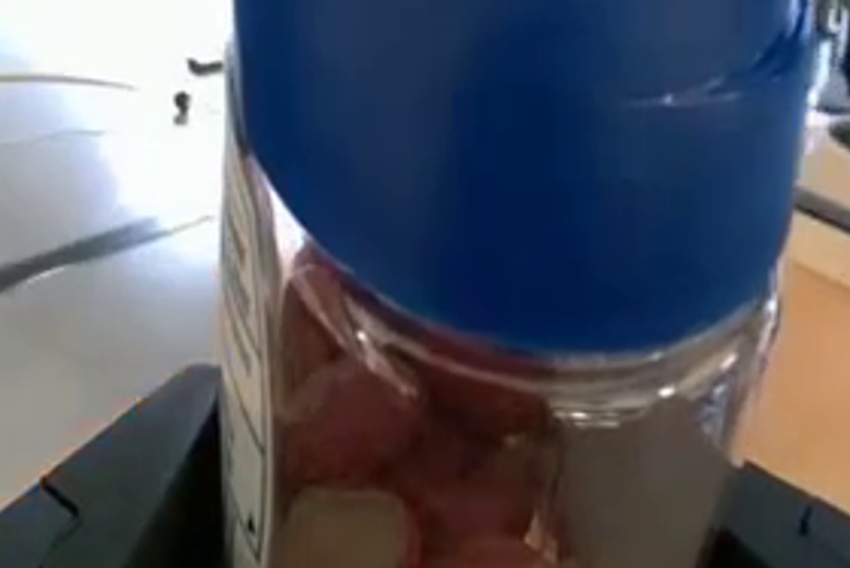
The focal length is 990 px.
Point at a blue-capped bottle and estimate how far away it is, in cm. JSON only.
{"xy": [526, 41], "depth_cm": 6.3}
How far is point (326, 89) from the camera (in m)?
0.07
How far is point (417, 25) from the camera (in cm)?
6.4
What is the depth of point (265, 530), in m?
0.07
